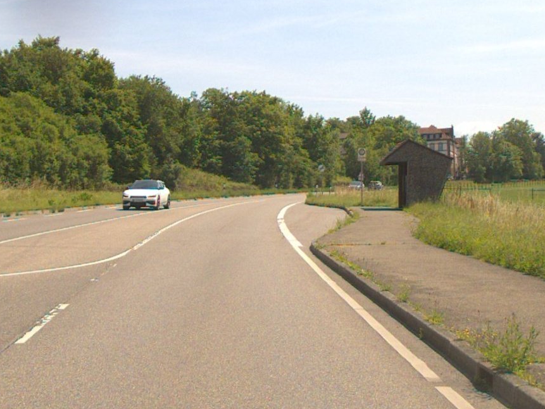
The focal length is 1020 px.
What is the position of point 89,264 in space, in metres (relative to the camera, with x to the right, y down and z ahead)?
(-3.34, 1.05, 18.59)

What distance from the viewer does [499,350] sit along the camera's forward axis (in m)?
7.83

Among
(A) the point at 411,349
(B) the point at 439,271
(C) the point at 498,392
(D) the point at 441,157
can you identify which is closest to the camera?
(C) the point at 498,392

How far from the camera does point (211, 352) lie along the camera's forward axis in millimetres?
9116

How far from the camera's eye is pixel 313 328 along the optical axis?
10645mm

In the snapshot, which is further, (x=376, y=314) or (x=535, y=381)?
(x=376, y=314)

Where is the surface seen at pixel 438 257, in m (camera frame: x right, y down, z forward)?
(2.82, 0.87, 17.59)

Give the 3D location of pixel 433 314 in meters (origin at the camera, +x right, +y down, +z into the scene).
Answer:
(1.61, 1.05, 10.38)

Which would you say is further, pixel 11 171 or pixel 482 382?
pixel 11 171

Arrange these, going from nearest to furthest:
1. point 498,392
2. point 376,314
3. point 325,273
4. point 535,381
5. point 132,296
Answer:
1. point 535,381
2. point 498,392
3. point 376,314
4. point 132,296
5. point 325,273

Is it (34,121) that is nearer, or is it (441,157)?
(441,157)

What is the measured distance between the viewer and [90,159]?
256ft

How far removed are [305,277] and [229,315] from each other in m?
4.73

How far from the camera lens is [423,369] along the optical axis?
8.36 metres

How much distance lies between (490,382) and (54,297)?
701cm

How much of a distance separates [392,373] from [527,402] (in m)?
1.47

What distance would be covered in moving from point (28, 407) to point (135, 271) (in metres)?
10.4

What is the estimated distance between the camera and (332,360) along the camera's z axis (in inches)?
351

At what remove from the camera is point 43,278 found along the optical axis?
624 inches

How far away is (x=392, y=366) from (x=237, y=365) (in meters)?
1.28

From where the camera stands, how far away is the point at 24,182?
65704 mm

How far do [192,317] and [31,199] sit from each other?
152ft

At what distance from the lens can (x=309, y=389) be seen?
756cm
